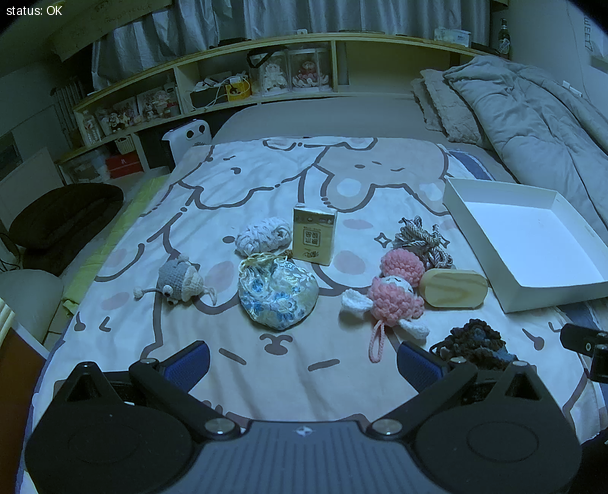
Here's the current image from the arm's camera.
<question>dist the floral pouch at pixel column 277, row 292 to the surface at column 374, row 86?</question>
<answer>52.2 inches.</answer>
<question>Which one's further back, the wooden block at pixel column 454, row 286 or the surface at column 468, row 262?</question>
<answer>The surface at column 468, row 262.</answer>
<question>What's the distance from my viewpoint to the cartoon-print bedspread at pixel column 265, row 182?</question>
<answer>21.8 inches.</answer>
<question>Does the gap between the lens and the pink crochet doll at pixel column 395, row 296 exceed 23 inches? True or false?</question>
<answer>False.</answer>
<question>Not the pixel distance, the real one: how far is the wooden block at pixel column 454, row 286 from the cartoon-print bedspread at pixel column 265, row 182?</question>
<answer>16.2 inches.</answer>
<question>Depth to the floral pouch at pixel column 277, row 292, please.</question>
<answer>12.3 inches.</answer>
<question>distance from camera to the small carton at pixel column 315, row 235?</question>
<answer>14.2 inches.</answer>
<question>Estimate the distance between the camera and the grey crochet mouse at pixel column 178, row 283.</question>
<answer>12.5 inches.</answer>
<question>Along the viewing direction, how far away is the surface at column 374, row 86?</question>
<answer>44.8 inches.</answer>
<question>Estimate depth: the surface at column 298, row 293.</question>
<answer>12.6 inches.</answer>
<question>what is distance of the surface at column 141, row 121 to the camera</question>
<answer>45.4 inches.</answer>
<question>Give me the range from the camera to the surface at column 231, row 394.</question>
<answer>10.1 inches.</answer>
